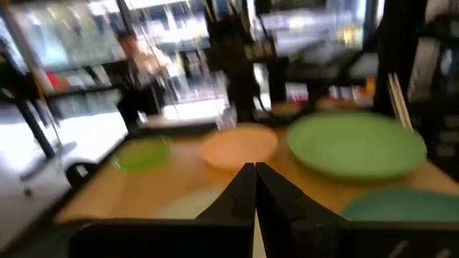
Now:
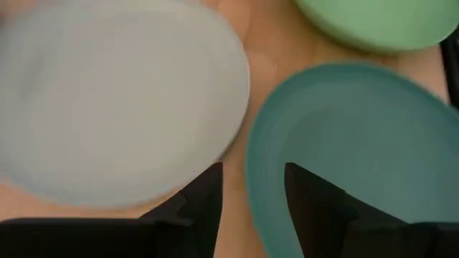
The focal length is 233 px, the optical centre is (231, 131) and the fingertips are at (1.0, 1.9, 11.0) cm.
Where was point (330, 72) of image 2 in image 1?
[362, 204]
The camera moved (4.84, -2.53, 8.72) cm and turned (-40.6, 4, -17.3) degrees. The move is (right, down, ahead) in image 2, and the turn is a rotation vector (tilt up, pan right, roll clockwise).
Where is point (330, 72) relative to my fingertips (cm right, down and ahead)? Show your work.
Same point in image 1: (362, 204)
Lens distortion: small
With the camera's turn undone = (362, 204) rotated by (40.6, -4, 17.3) degrees = (338, 68)
Shift in x = 338 - 330 = 8 px, too small to triangulate
Depth: about 27.1 cm
Right of the camera = (x - centre x) * depth / focal length = (330 - 231) * 27.1 / 233 = 11.5 cm
Down from the camera = (y - centre y) * depth / focal length = (72 - 131) * 27.1 / 233 = -6.9 cm
Offset = (right, down, depth) - fingertips = (11.5, -6.9, 27.1) - (1.0, 1.9, 11.0) = (10.5, -8.8, 16.1) cm
Between the fingers? no
